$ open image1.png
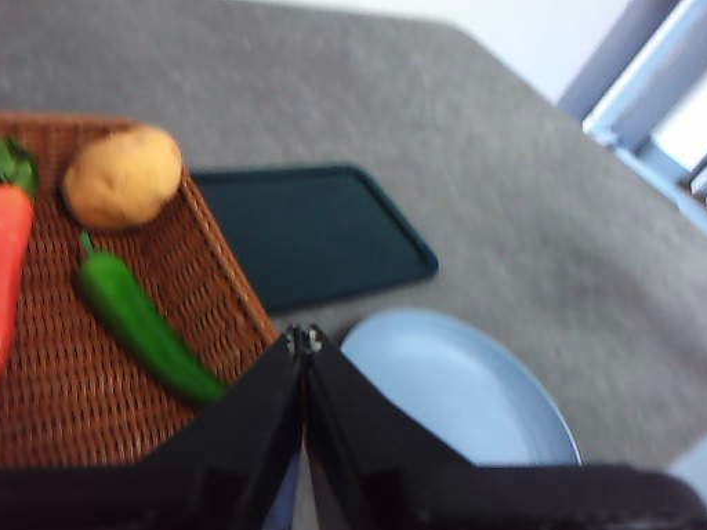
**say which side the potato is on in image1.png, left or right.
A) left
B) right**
A

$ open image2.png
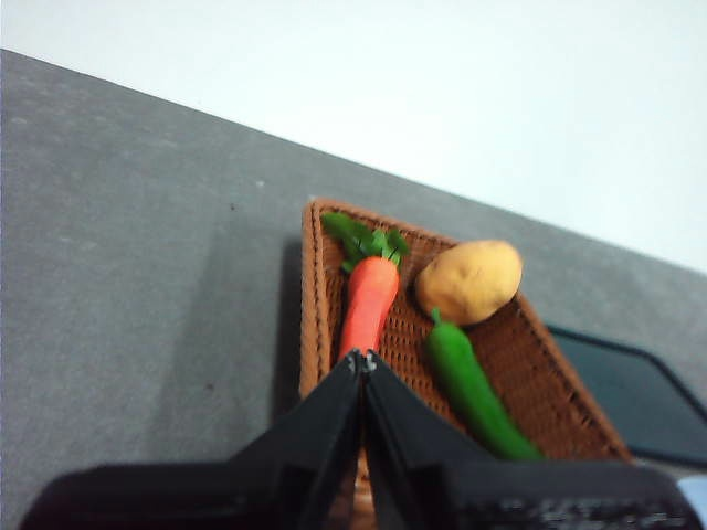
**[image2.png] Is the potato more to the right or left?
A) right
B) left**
A

